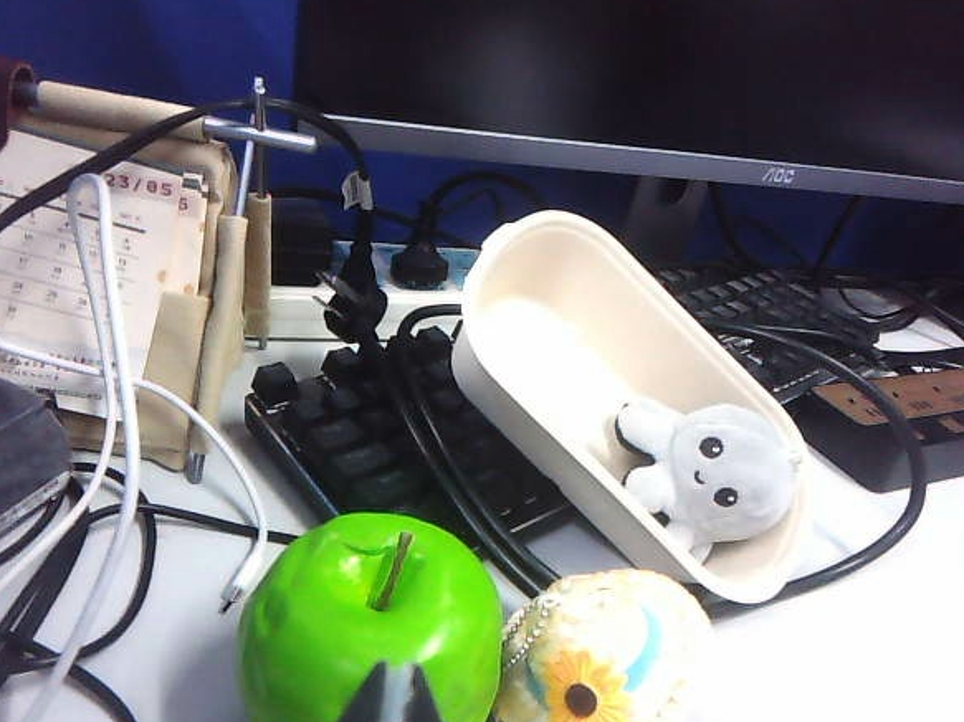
Am I to the right of the power strip near [296, 314], meaning I should slide left?
Options: No | Yes
Answer: Yes
The power strip near [296, 314]: still ahead of the fingertips after they advance 0.18 m in the direction they face?
Options: Yes | No
Answer: Yes
